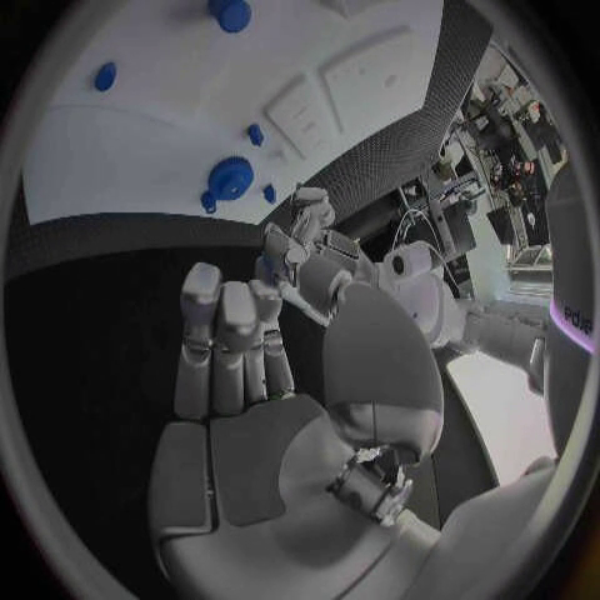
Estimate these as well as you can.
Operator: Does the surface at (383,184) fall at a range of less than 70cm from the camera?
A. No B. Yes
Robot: B
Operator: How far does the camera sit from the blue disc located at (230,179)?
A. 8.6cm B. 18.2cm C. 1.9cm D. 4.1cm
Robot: B
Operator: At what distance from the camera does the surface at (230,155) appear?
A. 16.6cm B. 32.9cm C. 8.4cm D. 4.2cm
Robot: A
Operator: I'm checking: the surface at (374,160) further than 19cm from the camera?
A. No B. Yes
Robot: B
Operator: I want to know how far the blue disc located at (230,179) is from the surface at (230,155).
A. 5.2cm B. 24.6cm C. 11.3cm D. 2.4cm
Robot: D
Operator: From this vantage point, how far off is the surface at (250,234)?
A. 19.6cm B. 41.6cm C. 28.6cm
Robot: B
